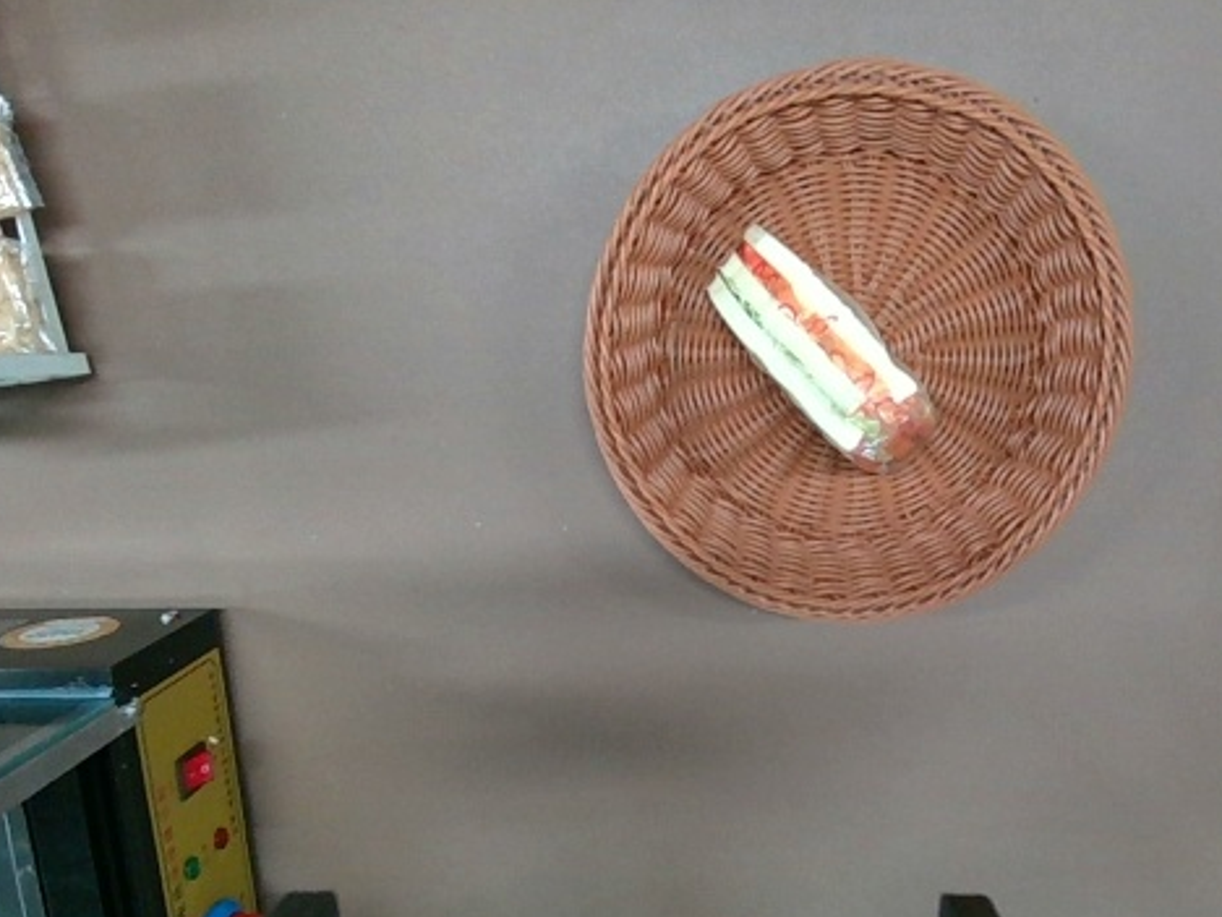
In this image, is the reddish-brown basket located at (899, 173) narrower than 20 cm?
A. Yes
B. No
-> B
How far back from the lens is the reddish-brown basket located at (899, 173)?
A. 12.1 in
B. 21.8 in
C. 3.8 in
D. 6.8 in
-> B
